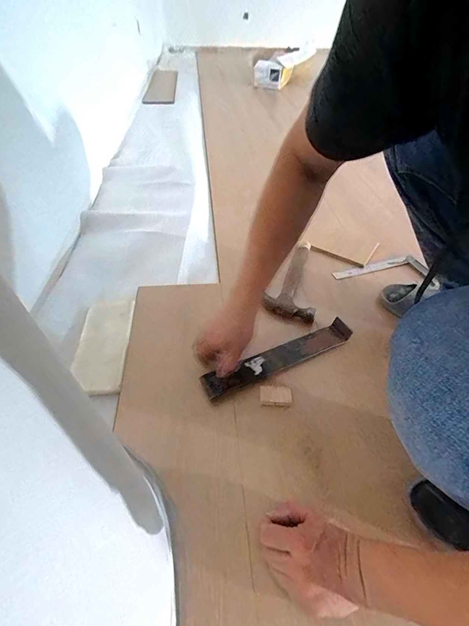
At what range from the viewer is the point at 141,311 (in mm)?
658

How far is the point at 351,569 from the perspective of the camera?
1.103 feet

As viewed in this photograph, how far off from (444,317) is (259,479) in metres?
0.372

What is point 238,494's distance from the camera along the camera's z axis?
42.8cm

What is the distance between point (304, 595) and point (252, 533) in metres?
0.095

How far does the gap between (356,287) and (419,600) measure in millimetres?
600

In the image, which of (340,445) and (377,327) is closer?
(340,445)

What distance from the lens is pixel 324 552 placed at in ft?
1.126

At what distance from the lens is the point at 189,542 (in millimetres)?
386

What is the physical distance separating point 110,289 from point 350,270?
620 millimetres

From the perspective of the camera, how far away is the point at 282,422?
50.3cm

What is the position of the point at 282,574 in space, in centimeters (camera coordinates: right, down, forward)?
(5.5, 30.4, 34.1)

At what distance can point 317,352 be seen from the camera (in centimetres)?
59.4

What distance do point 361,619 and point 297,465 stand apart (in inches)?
6.97

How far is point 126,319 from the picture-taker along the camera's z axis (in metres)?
0.645

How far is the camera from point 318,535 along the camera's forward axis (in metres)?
0.355

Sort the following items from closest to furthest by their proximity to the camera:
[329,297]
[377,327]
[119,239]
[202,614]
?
1. [202,614]
2. [377,327]
3. [329,297]
4. [119,239]

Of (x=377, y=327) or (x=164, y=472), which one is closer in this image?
(x=164, y=472)

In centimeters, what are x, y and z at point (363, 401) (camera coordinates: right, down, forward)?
(23.2, 16.0, 53.5)

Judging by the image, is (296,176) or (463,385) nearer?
(463,385)

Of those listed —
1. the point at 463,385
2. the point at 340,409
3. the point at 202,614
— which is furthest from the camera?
the point at 340,409

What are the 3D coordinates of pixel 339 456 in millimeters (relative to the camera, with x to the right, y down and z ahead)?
(168, 231, 475)

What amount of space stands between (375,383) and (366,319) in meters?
0.164
